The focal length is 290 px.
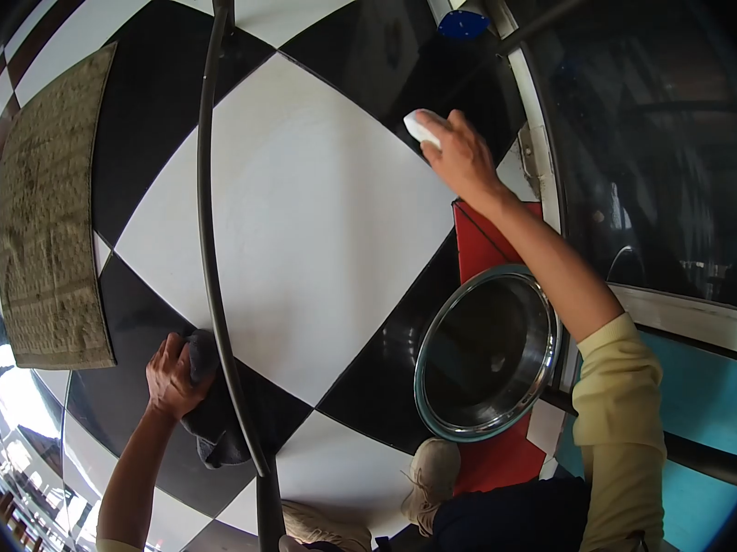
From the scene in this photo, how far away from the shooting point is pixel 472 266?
0.436m

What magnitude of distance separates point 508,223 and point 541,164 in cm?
28.2

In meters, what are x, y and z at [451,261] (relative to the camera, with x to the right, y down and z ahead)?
(0.131, -0.022, 0.437)

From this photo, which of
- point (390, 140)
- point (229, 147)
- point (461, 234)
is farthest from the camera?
point (461, 234)

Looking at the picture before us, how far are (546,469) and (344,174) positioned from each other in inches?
38.30

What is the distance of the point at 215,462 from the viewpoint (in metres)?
0.342

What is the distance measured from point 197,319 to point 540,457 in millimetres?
881

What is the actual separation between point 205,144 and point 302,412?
0.393 meters

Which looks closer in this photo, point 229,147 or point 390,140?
point 229,147

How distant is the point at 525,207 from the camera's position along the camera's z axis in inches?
11.64

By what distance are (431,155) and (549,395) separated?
468 mm

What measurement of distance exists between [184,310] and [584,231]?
2.232ft

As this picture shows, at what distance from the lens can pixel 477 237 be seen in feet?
1.414

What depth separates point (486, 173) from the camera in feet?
0.982

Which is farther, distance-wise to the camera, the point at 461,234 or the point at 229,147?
the point at 461,234

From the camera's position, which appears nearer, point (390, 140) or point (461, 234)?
point (390, 140)

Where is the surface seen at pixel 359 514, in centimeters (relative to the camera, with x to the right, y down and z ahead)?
(-1.6, 50.3, 44.1)

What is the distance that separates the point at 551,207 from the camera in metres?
0.439

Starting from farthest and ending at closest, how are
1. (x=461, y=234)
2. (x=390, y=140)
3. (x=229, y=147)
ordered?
(x=461, y=234) → (x=390, y=140) → (x=229, y=147)

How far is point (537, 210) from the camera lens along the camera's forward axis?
18.45 inches

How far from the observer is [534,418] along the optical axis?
521 millimetres

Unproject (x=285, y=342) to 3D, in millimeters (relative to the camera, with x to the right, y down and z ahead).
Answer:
(-114, 92, 372)

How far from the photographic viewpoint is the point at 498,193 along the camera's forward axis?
29.4 cm
